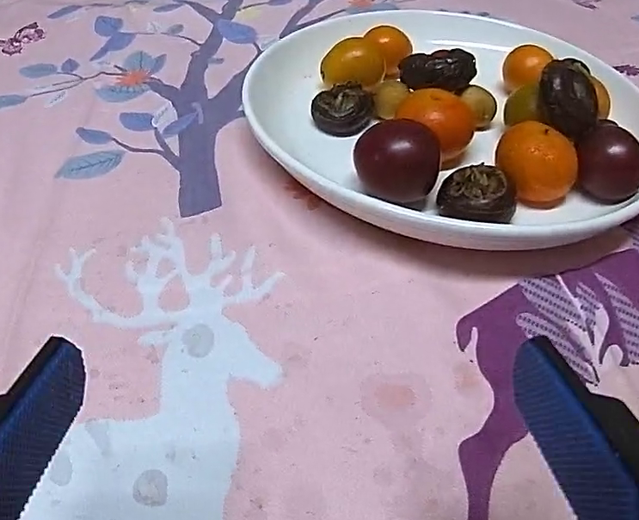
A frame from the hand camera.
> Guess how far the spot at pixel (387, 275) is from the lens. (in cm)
Approximately 23.0 centimeters.
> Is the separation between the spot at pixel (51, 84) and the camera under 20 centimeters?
No.
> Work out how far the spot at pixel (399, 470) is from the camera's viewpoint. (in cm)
Approximately 17.2 centimeters.
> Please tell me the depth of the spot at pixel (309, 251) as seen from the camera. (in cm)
Approximately 24.1 centimeters.
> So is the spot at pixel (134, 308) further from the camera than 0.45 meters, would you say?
No.
